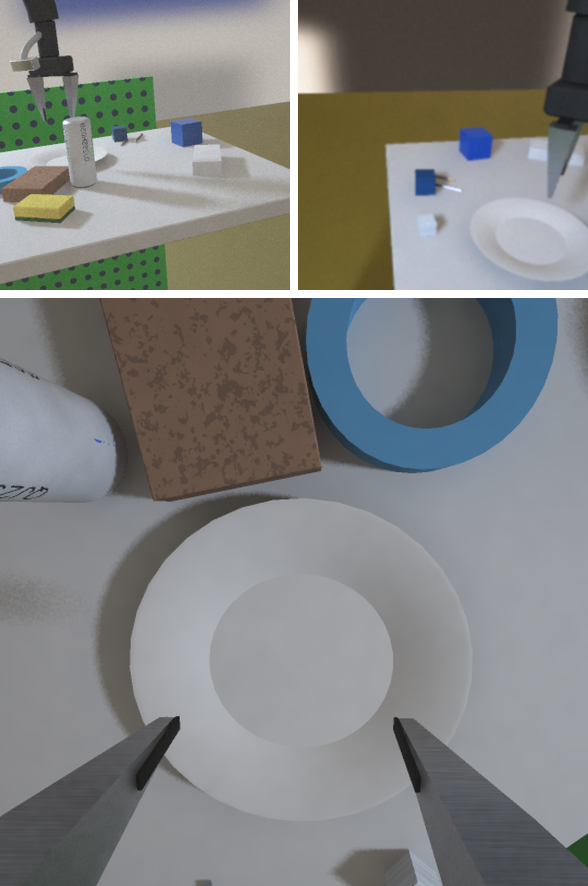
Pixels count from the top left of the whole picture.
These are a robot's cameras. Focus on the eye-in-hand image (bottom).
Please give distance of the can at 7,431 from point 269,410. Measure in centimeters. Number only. 10.2
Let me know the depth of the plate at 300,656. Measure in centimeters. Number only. 23.7
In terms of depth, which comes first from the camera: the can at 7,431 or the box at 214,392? can
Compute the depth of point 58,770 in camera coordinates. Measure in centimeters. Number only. 26.4
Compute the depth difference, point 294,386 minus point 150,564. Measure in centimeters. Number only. -4.8
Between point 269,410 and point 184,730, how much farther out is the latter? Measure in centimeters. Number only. 5.2
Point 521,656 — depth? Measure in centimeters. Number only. 23.4
